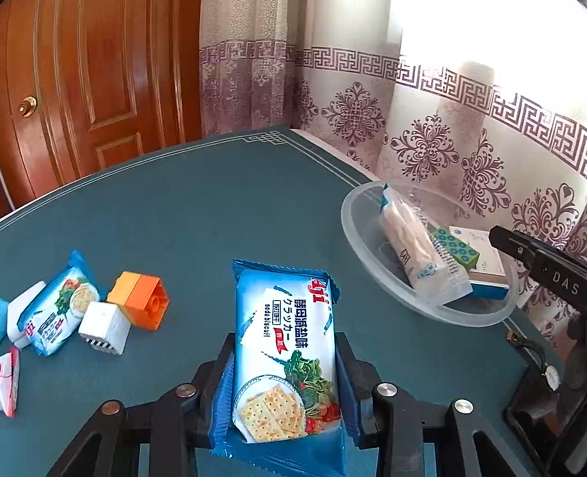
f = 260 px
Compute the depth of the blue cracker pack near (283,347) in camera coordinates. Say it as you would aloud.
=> Four inches.
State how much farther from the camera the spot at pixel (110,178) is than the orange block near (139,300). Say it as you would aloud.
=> Eight inches.
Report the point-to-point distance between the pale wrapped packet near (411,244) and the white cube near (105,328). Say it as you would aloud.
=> Eleven inches.
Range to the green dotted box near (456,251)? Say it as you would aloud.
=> Nine inches.
